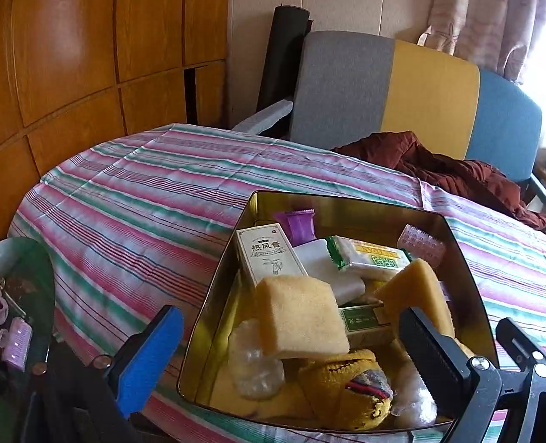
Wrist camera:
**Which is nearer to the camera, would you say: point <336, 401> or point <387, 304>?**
point <336, 401>

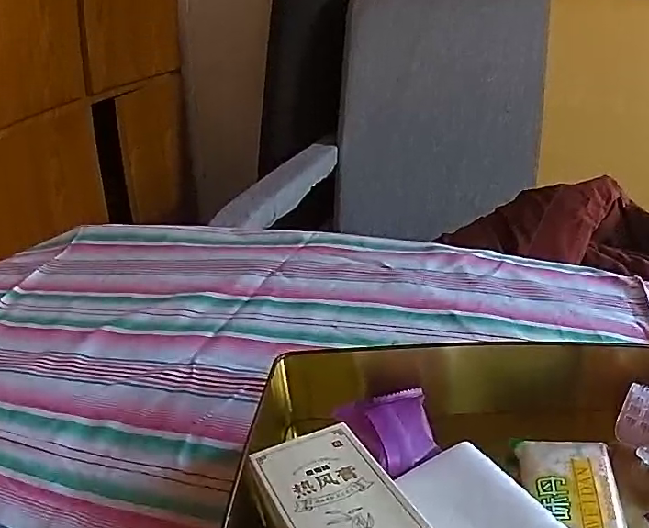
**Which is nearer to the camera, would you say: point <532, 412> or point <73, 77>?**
point <532, 412>

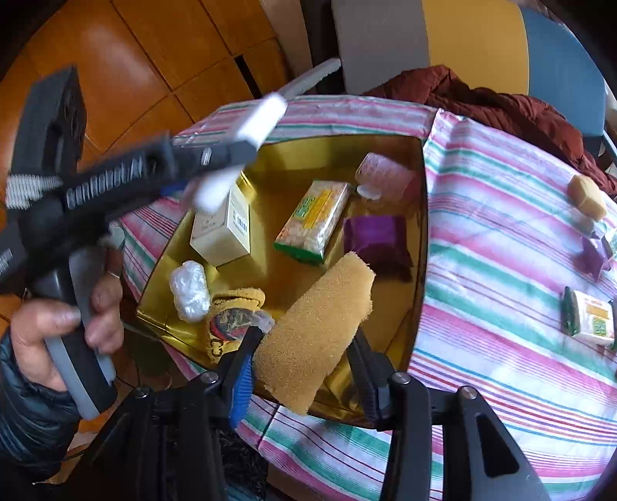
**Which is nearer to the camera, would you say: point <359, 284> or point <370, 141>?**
point <359, 284>

